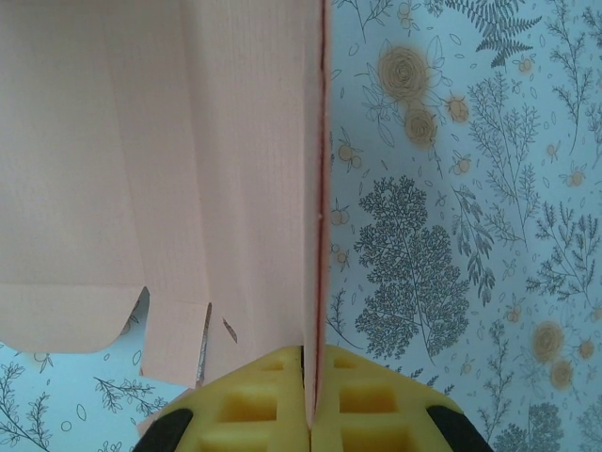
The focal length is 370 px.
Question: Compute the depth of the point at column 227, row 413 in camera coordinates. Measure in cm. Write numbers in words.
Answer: seven centimetres

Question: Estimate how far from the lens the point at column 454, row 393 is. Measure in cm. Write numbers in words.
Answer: thirty-two centimetres

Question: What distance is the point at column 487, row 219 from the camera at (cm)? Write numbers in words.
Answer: thirty-one centimetres

